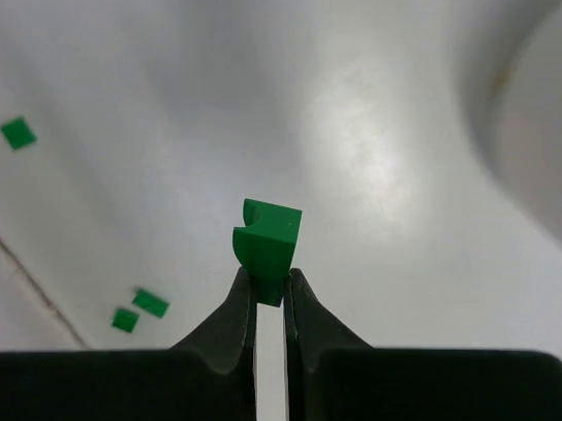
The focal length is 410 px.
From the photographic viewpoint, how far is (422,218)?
254 mm

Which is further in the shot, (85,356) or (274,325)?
(274,325)

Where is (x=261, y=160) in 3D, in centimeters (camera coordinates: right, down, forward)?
(-1.1, -3.0, 24.1)

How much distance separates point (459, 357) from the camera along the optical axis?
33mm

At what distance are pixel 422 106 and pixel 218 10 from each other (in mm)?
121

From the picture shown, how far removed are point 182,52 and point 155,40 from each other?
1.5cm

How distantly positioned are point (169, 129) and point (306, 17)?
97mm

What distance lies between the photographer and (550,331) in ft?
0.940

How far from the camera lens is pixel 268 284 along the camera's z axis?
0.133m

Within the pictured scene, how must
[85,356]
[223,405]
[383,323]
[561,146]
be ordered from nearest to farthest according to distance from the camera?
[85,356] → [223,405] → [561,146] → [383,323]

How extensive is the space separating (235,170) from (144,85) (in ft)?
0.228

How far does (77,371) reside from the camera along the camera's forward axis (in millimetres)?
32

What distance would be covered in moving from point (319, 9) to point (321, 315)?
17.0 cm

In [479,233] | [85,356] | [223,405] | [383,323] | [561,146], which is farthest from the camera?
[383,323]

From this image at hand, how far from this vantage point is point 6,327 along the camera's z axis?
291mm

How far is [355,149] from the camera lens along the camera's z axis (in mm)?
237

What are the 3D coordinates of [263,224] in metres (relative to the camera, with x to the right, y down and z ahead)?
(-0.005, 0.004, 0.127)

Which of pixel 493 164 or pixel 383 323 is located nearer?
pixel 493 164

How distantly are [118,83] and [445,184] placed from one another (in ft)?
0.651

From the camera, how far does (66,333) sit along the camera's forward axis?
0.962 feet

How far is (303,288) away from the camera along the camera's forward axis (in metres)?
0.119

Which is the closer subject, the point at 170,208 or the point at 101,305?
the point at 170,208

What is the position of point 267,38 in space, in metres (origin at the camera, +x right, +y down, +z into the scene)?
(-0.007, -0.091, 0.214)
